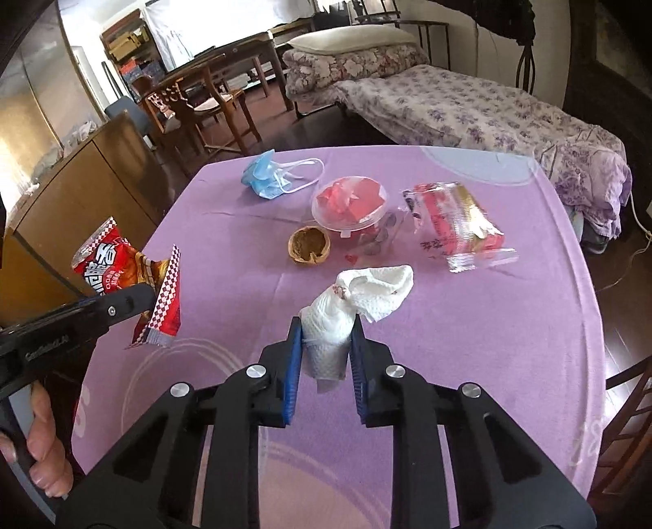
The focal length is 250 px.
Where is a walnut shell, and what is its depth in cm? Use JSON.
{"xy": [309, 245], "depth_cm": 18.4}
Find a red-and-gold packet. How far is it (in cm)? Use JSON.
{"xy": [452, 220], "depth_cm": 13.3}
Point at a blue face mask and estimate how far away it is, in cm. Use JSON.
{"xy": [269, 175], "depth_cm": 22.0}
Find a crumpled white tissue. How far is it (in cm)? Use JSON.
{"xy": [351, 297], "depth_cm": 12.0}
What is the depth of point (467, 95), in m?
0.778
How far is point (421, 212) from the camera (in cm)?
14.3
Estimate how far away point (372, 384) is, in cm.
7.3
